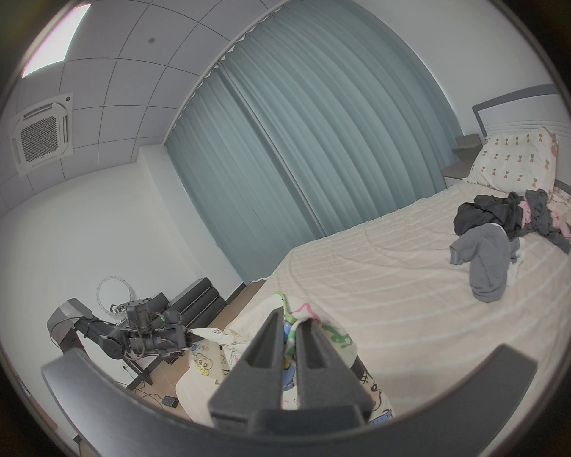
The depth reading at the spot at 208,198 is 2.1 m.
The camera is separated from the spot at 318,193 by 1.5 m.
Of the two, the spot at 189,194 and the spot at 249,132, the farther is the spot at 189,194.
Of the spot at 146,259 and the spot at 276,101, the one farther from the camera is the spot at 146,259.
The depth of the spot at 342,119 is 1.1 m.
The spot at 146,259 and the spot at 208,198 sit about 1.3 m from each other.
